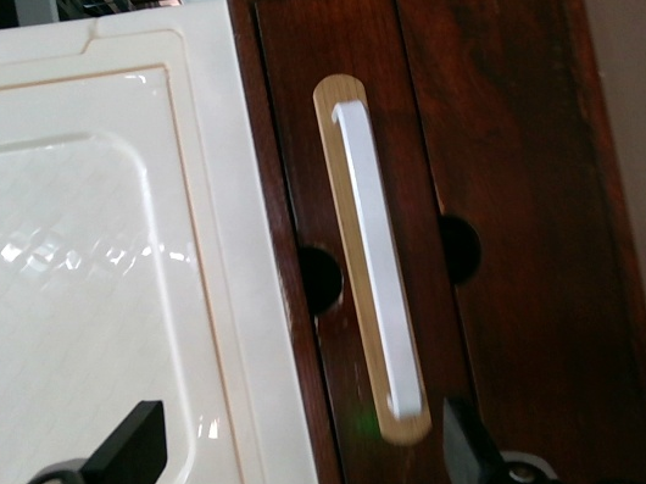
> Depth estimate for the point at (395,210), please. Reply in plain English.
Its depth is about 10 inches.
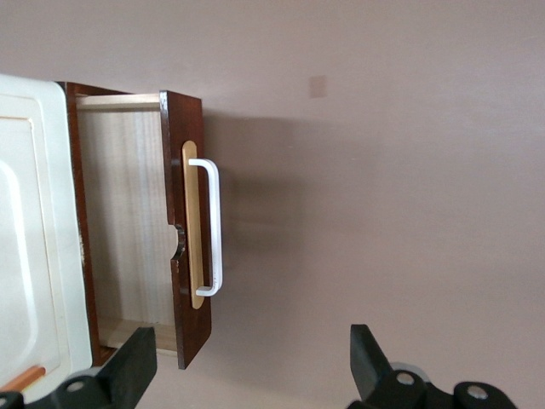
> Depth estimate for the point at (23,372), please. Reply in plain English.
Its depth is about 13 inches.
